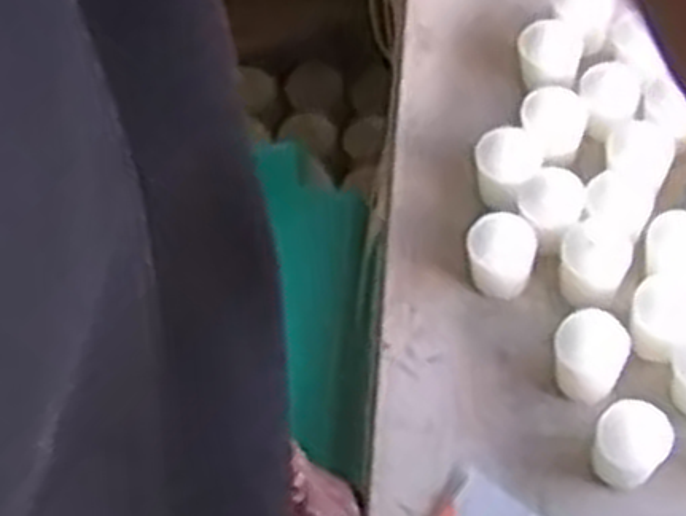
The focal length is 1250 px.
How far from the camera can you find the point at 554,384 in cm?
70.8

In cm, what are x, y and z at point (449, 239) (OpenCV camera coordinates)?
(6.6, -1.1, 76.6)

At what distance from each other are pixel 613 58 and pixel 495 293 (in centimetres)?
17.4

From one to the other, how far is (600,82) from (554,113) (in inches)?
1.54

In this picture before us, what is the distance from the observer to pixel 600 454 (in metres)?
0.651

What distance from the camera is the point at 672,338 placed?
2.185 feet

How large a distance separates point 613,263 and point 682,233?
44 mm

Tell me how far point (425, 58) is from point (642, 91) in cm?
15.3

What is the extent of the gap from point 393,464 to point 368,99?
2.641 ft

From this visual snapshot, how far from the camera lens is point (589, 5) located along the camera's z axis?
797 mm

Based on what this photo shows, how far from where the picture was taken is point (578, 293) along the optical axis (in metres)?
0.702

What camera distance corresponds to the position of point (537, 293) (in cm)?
72.7

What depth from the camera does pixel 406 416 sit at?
0.700 meters

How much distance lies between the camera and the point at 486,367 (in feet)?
2.322

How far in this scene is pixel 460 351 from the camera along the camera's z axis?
713 millimetres

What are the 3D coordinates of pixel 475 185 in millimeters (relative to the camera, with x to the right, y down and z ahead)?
(82, -45, 771)

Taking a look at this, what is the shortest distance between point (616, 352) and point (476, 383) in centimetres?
8.3

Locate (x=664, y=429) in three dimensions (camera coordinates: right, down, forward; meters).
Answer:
(0.167, 0.089, 0.638)
